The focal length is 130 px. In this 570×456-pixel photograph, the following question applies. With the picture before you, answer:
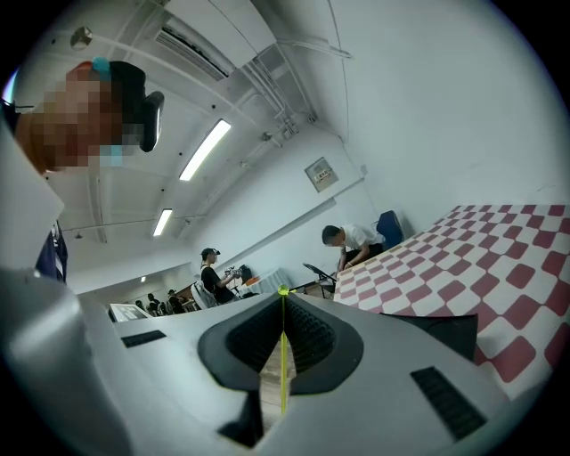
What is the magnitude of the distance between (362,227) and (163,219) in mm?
3759

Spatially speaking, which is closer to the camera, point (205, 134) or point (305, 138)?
point (205, 134)

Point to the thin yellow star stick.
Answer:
(283, 356)

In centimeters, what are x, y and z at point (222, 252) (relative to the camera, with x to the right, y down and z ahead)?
(-185.9, 77.0, 376.7)

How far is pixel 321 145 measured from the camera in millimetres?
2372

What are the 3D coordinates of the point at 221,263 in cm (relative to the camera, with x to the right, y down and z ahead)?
(-194.8, 112.5, 385.2)

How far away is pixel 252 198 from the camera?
3.123 m

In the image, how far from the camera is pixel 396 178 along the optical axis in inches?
47.03

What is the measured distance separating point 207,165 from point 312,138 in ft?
7.316

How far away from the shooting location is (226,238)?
362.1 cm

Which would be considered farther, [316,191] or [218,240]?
[218,240]

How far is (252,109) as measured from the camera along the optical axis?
1801mm

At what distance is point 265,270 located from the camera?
333.8cm

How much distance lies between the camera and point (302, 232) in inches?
112.49

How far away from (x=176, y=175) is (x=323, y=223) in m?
3.235

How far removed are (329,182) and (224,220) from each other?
2.842m

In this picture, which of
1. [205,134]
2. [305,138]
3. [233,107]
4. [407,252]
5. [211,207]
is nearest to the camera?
[407,252]

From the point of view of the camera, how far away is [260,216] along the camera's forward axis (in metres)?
3.112
